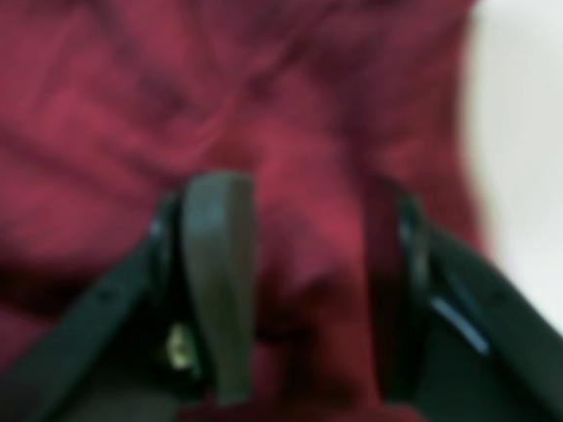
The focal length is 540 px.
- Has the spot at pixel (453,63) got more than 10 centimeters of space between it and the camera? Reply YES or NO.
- YES.
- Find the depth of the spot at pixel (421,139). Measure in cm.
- 16.0 centimeters.
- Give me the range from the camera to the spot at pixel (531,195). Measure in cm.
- 15.3 centimeters.
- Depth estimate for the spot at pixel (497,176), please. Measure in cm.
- 15.5 centimeters.
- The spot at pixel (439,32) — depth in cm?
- 16.8 centimeters.
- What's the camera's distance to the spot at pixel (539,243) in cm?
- 14.9 centimeters.
